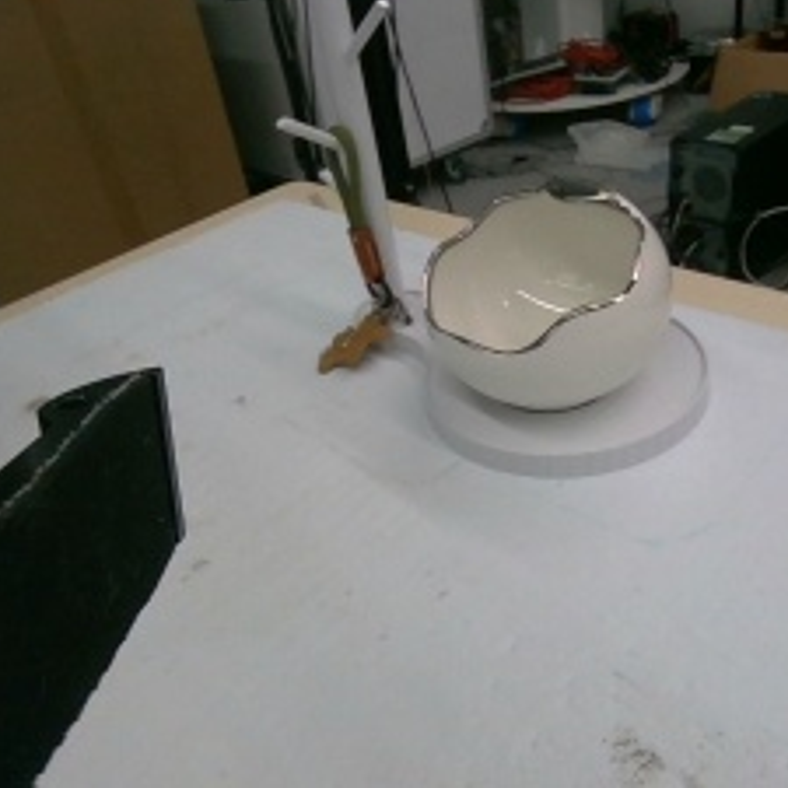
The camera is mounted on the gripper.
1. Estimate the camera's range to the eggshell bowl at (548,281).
0.445 m
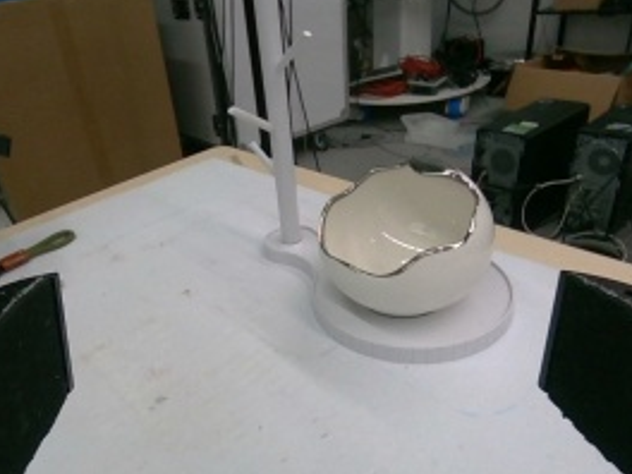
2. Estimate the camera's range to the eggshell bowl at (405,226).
0.441 m
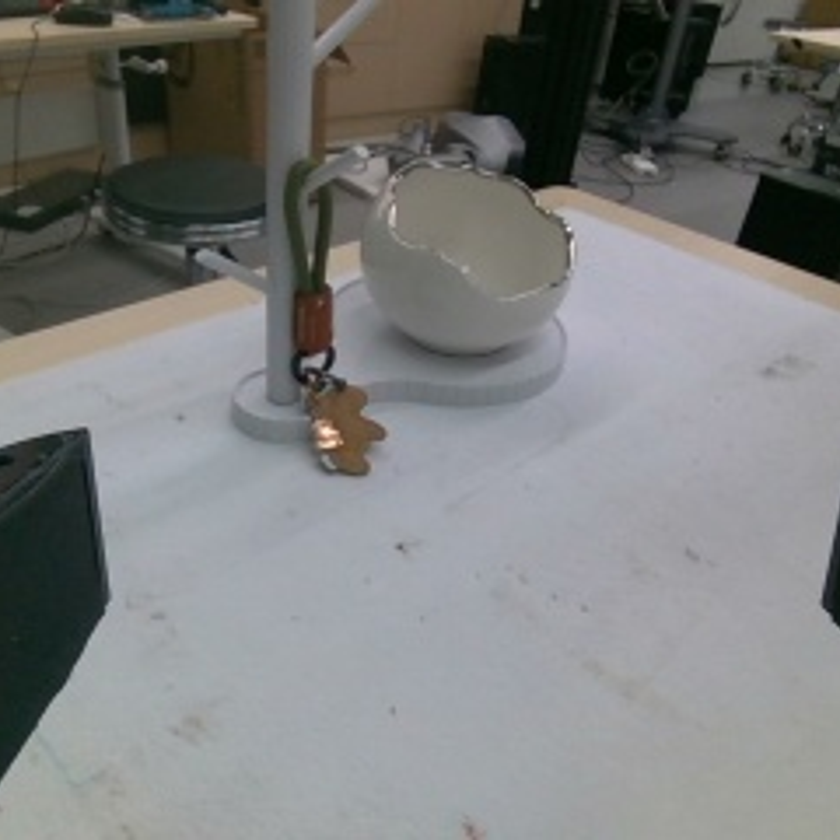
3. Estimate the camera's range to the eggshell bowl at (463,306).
0.440 m
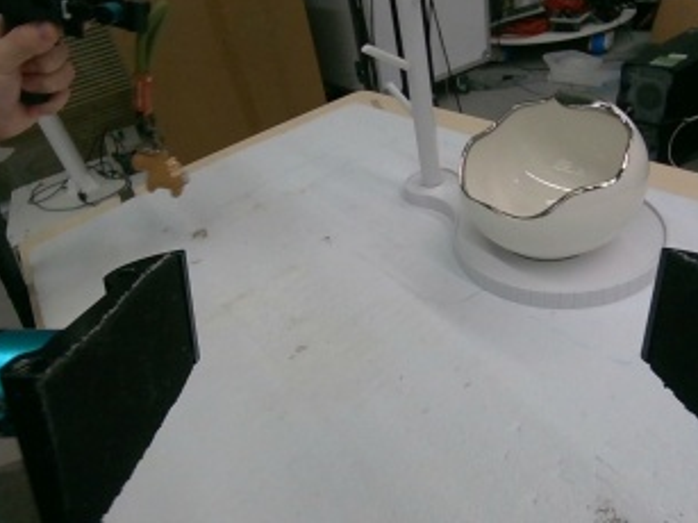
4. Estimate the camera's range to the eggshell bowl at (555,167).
0.400 m
